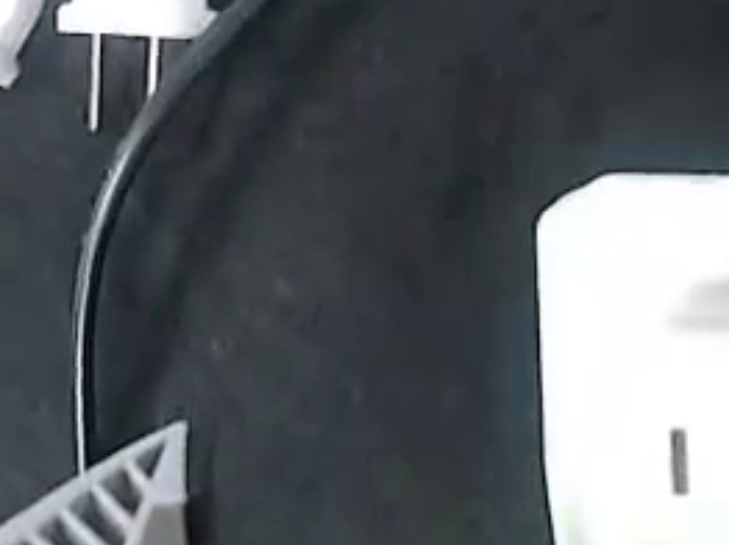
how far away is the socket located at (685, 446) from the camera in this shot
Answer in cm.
14.3

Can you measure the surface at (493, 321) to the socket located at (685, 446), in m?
0.032

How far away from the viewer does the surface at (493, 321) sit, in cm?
16.5

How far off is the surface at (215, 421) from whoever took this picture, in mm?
173

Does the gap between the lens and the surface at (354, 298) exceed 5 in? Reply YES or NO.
YES.

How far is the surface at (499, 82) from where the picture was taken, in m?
0.168

